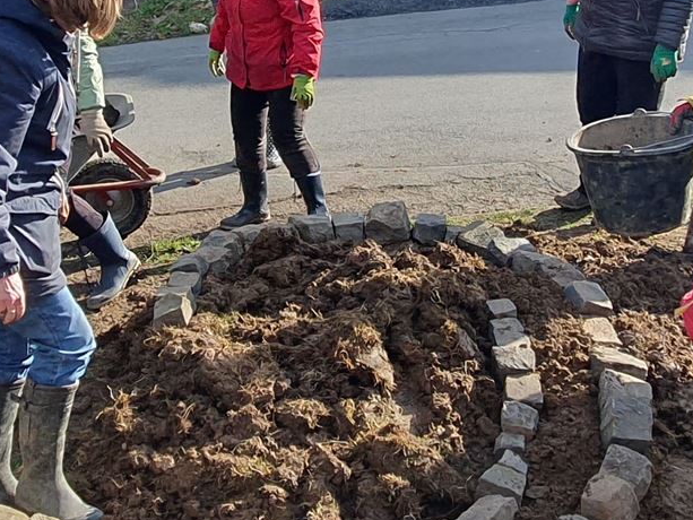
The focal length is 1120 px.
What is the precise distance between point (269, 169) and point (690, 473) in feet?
13.7

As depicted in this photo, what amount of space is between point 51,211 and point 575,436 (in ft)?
6.38

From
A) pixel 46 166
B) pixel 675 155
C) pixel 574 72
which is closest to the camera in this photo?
pixel 46 166

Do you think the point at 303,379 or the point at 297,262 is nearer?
the point at 303,379

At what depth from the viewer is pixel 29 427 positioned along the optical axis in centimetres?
356

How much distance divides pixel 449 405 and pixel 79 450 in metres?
1.35

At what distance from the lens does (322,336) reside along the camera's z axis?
4.31 m

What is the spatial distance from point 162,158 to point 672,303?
4056 mm

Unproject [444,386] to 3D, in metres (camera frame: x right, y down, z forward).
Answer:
(0.36, 0.47, 4.15)

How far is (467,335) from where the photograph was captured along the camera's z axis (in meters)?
4.43

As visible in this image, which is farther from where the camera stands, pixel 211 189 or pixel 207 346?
pixel 211 189

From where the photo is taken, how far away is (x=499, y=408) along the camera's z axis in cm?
413

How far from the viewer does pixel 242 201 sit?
690 centimetres

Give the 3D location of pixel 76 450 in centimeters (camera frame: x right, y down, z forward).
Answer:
(-98, 69, 404)

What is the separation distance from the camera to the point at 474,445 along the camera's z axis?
397cm

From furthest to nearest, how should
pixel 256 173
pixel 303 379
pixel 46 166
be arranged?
pixel 256 173 > pixel 303 379 > pixel 46 166

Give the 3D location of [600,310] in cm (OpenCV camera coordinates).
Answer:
(104, 21, 459)

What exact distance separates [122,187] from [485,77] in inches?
199

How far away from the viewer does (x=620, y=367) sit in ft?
13.6

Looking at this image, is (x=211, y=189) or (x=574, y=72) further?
(x=574, y=72)

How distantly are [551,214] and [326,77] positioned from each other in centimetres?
437

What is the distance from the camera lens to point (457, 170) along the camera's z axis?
733cm

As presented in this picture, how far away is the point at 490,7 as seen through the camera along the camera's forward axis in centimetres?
1382
